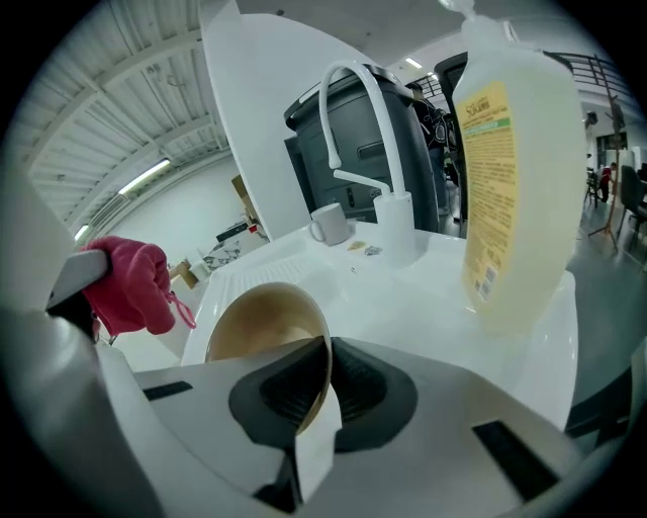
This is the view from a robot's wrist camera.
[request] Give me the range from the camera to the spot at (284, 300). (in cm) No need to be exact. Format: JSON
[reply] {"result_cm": 13}
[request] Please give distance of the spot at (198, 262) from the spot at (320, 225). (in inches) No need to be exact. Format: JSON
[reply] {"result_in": 179}
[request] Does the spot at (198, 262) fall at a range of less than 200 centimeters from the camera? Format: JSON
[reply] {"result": false}
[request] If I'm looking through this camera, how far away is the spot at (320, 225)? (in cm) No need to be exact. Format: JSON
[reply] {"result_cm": 39}
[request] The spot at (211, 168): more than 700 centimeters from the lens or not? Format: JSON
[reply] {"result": false}
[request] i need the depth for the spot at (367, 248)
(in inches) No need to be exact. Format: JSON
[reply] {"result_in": 13}
